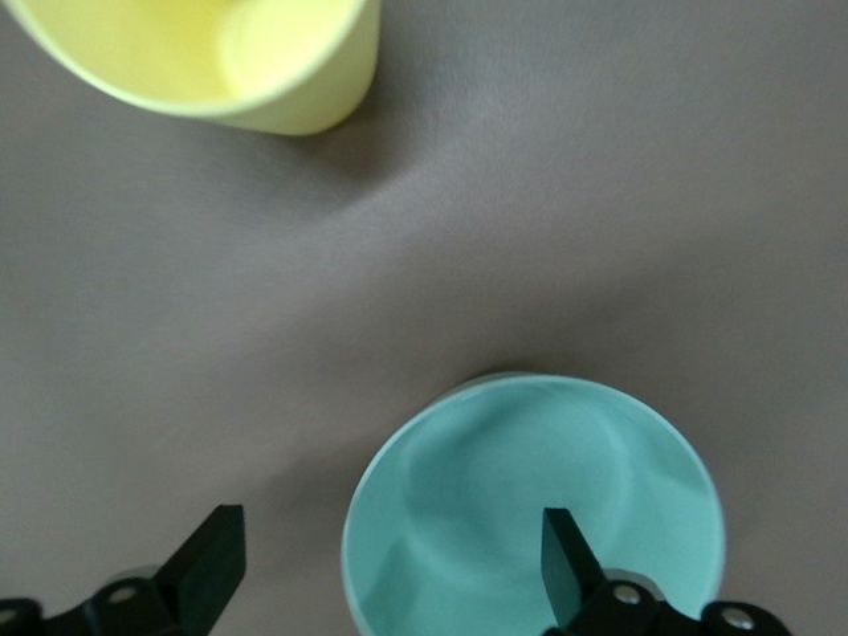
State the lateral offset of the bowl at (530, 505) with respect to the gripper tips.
Estimate: 5.1 cm to the right.

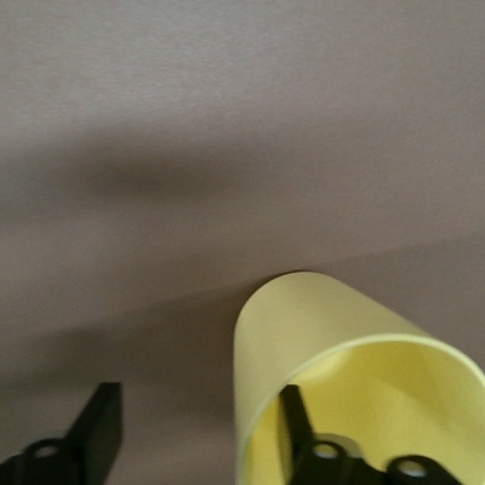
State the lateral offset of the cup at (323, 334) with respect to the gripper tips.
Estimate: 3.8 cm to the right.

